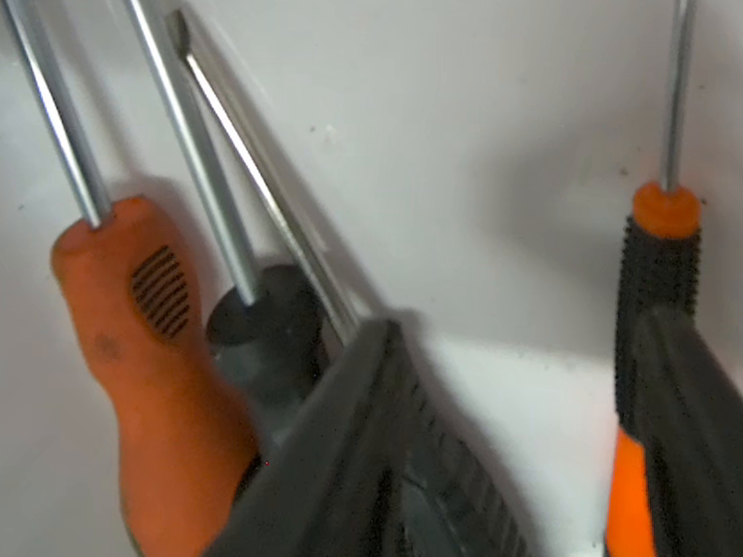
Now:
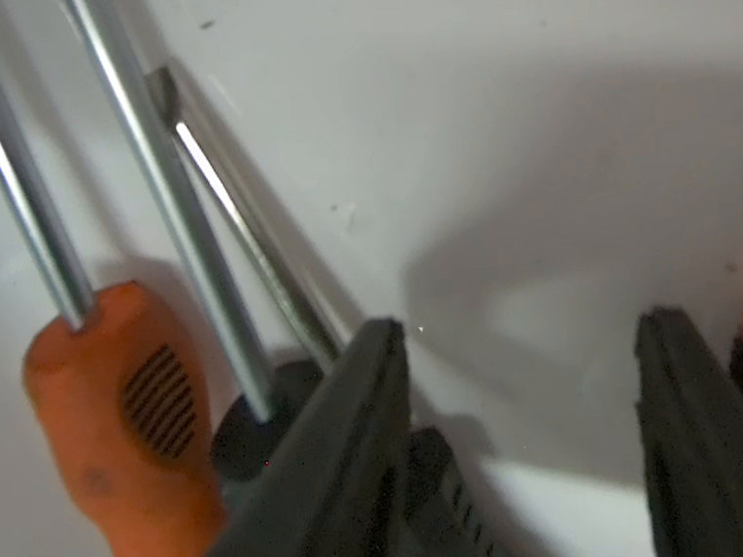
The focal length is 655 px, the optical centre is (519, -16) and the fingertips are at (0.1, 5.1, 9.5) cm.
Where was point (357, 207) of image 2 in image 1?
[332, 129]
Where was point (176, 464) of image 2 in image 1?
[173, 343]
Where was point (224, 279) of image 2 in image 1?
[224, 192]
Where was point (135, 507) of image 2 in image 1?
[138, 375]
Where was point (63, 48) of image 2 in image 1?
out of view
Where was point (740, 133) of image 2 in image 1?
[626, 52]
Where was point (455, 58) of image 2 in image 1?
[414, 7]
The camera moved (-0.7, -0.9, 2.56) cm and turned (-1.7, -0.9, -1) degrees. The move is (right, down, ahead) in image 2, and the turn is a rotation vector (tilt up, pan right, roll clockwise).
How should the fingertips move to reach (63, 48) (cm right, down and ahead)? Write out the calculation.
Same point in image 1: out of view, so can't triangulate
Depth by eye: about 9.8 cm
Right of the camera = (x - centre x) * depth / focal length = (63 - 519) * 9.8 / 655 = -6.8 cm
Down from the camera = (y - centre y) * depth / focal length = (48 - (-16)) * 9.8 / 655 = 1.0 cm
Offset = (right, down, depth) - fingertips = (-6.8, 1.0, 9.8) - (0.1, 5.1, 9.5) = (-6.9, -4.1, 0.3) cm
Would closing now pinch that exact spot? no
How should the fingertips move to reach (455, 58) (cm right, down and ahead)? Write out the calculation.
Same point in image 1: (414, 7)
Lens distortion: small
Corrected for the turn = (414, 7) rotated by (1.7, 0.9, 1) degrees = (424, -14)
Shift in y = -14 - 58 = -72 px
Pixels from centre = -14 - (-16) = 2 px
Depth = (focal length * move down - pixels from centre * move ahead) / shift = (655 * (-0.9) - 2 * 2.56) / (-72) = (-589.5 - 5.12) / (-72) = -594.62 / (-72) = 8.3 cm
Right of the camera = (x - centre x) * depth / focal length = (455 - 519) * 8.3 / 655 = -0.8 cm
Down from the camera = (y - centre y) * depth / focal length = (58 - (-16)) * 8.3 / 655 = 0.9 cm
Offset = (right, down, depth) - fingertips = (-0.8, 0.9, 8.3) - (0.1, 5.1, 9.5) = (-0.9, -4.2, -1.2) cm
Would closing now pinch that exact spot? no
